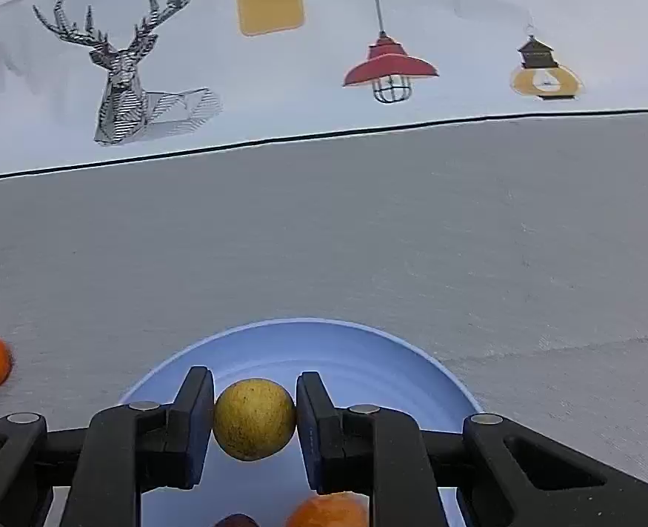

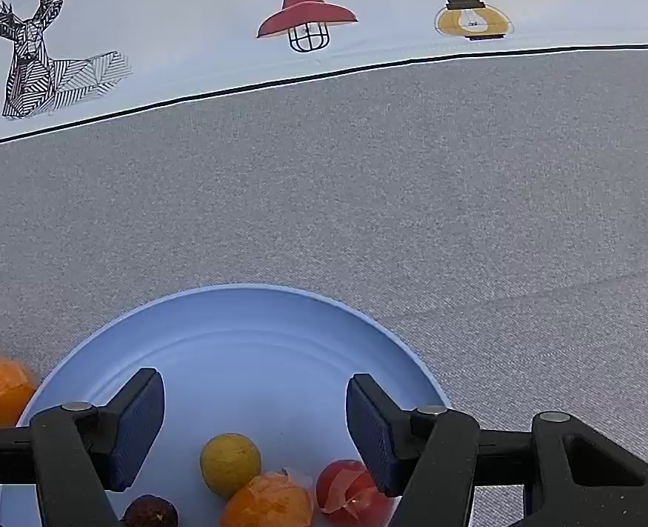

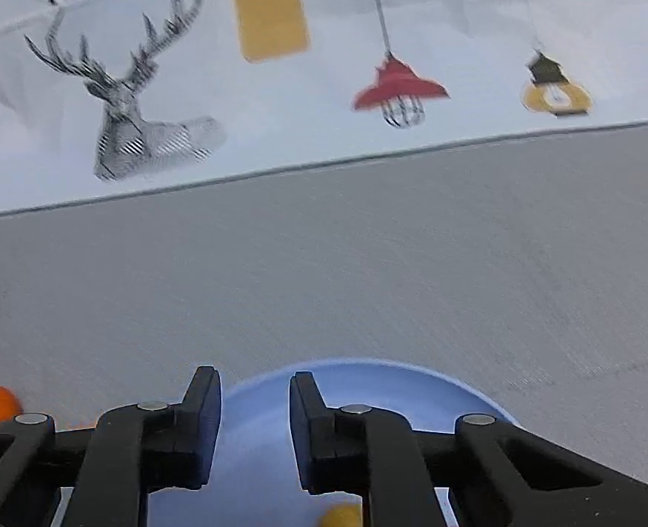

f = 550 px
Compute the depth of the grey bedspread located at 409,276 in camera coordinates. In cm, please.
33.6 centimeters
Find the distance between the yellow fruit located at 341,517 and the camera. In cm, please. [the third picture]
21.8 centimeters
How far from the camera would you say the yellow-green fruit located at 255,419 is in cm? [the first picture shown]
12.1 centimeters
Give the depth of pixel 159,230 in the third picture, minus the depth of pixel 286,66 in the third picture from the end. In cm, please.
-7.4 centimeters
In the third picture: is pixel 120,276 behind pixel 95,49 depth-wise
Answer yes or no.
no
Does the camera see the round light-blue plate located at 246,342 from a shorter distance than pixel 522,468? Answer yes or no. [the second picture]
no
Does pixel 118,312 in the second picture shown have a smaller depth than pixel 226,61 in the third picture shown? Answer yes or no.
yes
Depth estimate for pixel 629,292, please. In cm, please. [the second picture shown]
26.6 centimeters
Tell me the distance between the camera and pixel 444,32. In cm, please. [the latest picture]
45.5 centimeters
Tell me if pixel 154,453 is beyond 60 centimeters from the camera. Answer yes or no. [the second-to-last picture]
no
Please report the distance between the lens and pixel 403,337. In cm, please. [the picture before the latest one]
26.7 centimeters
